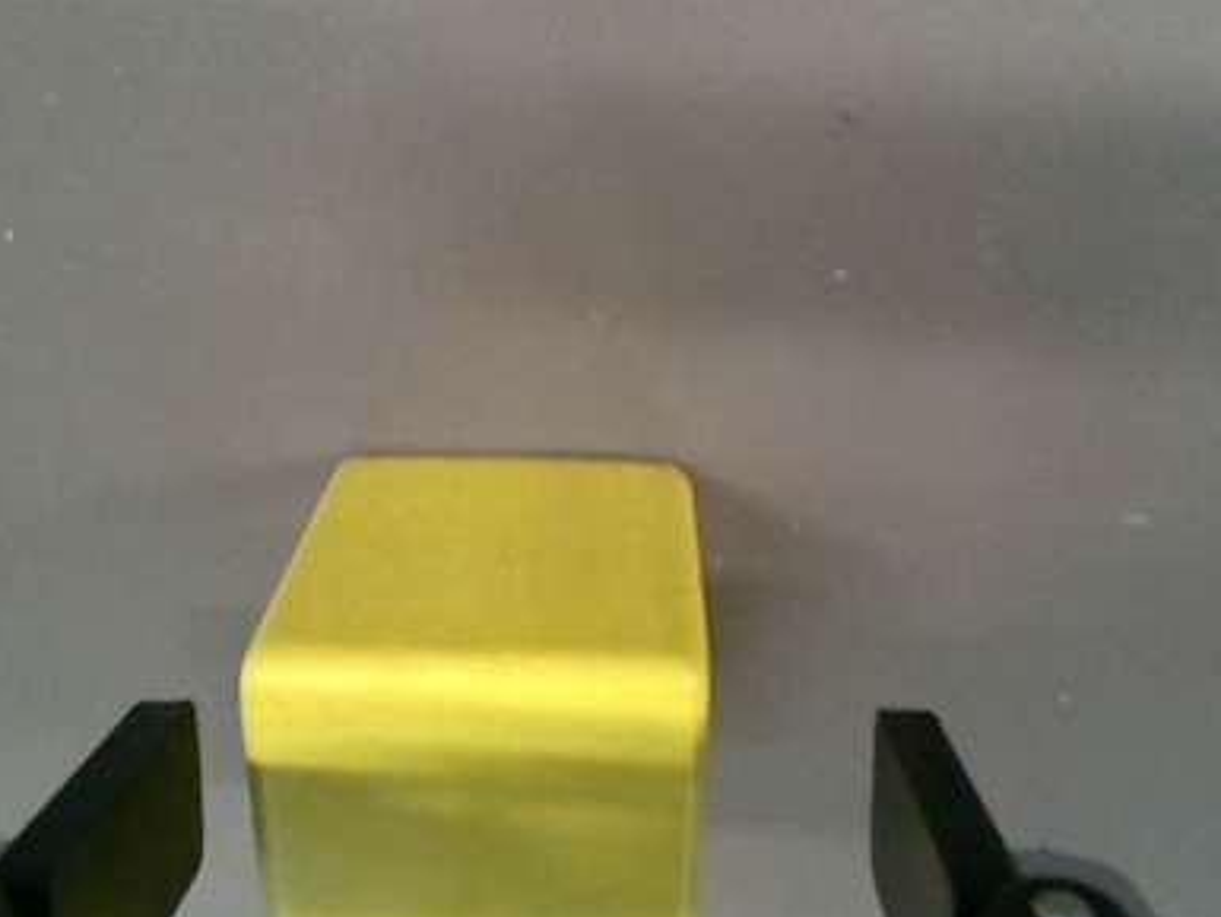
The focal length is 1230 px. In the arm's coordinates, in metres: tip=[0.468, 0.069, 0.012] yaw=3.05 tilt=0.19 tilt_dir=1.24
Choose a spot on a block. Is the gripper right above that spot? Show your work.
Block: at (480, 756)
Spot straight below the gripper: (548, 746)
Offset right in the picture ≈ -0.002 m
Offset up in the picture ≈ 0.024 m
Picture right, in the arm's axes = (cos(yaw), sin(yaw)) = (cos(3.05), sin(3.05)) = (-0.996, 0.091)
Picture up, in the arm's axes = (-sin(yaw), cos(yaw)) = (-0.091, -0.996)
Move = offset right · picture right + offset up · picture up = -0.002 · (-0.996, 0.091) + 0.024 · (-0.091, -0.996) = (0.000, -0.024) m
New position = tip + move = (0.468, 0.069) + (0.000, -0.024) = (0.468, 0.045) m
Distance to move = √(0.000² + (-0.024)²) = 0.024 m
Lined up (within 0.02 m)? 0.024 ≥ 0.02, so no
